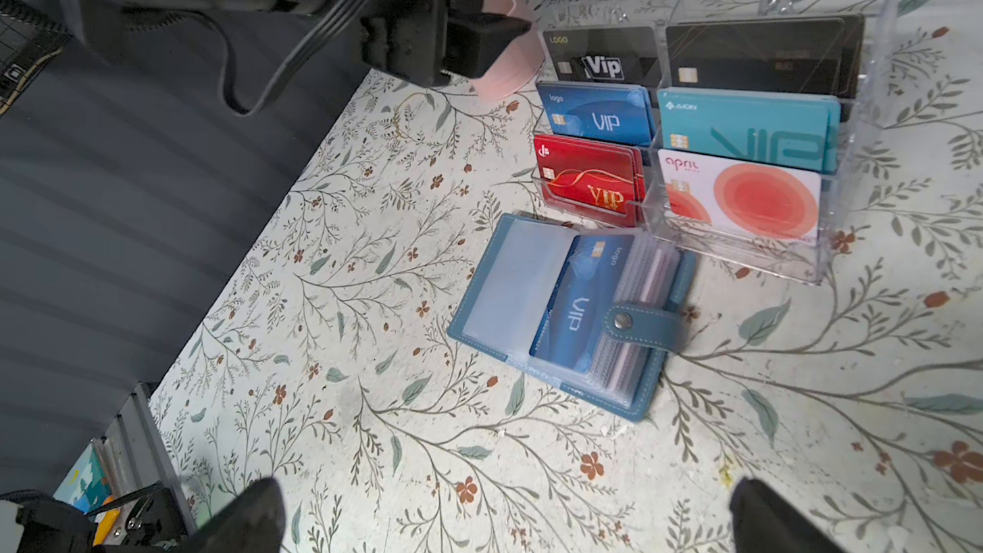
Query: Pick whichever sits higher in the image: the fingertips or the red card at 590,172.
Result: the red card at 590,172
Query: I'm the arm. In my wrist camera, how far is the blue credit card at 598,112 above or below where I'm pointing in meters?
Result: 0.025 up
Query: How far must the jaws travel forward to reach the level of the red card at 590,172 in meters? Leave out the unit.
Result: 0.238
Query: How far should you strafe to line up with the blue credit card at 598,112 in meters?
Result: 0.063 right
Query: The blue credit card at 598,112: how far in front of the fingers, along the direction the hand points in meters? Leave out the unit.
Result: 0.245
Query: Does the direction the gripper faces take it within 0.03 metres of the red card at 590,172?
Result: no
